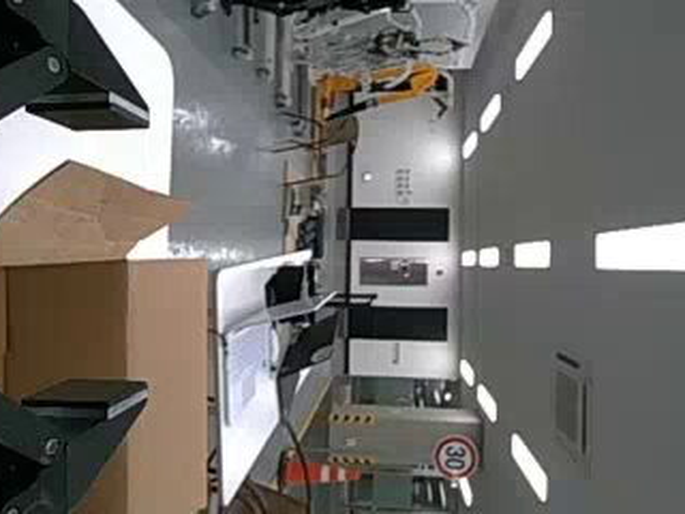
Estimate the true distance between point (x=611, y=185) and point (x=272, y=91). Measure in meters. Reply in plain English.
The real-world distance between point (x=611, y=185) and point (x=272, y=91) is approximately 2.93 meters.
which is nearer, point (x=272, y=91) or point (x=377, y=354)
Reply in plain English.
Of point (x=377, y=354) and point (x=272, y=91), the one nearer the lens is point (x=272, y=91).
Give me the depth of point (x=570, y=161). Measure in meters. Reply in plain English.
The distance from the camera to point (x=570, y=161) is 4.01 meters.
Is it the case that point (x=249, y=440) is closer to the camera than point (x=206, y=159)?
Yep.
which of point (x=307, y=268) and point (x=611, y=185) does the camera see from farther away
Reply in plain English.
Of point (x=307, y=268) and point (x=611, y=185), the one farther from the camera is point (x=611, y=185).
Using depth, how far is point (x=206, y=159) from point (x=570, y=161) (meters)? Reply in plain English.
The straight-line distance between point (x=206, y=159) and point (x=570, y=161) is 3.06 meters.
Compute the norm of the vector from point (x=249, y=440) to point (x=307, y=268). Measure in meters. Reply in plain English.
The distance separating point (x=249, y=440) and point (x=307, y=268) is roughly 0.63 meters.
